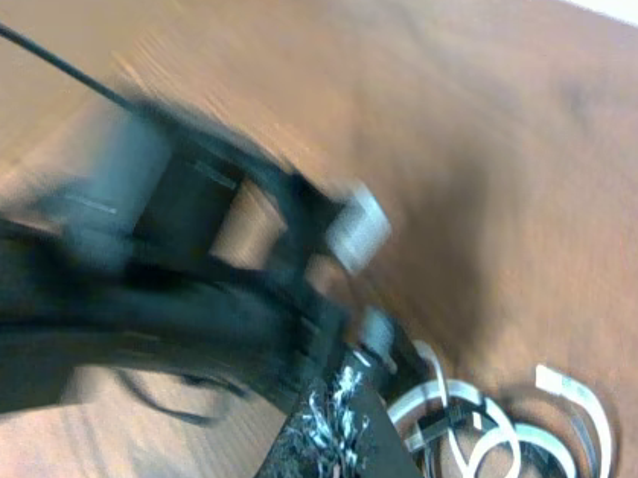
Q: Can you tell if point (226, 338) is closer to the camera than point (99, 410)? Write 1 for yes and 0 for no.
A: 1
Q: Where along the depth axis is point (504, 335), counting from the camera, in cm?
A: 35.0
Q: Straight-line distance, point (296, 465) to point (504, 335), in cm?
A: 31.5
Q: please estimate depth for point (576, 133)
(in cm)
A: 39.9
Q: Which of point (17, 420) and point (427, 455) is at the greater distance from the camera?
A: point (17, 420)
Q: how far away is point (296, 465) from the camera in this shot
(in cm)
A: 6.8
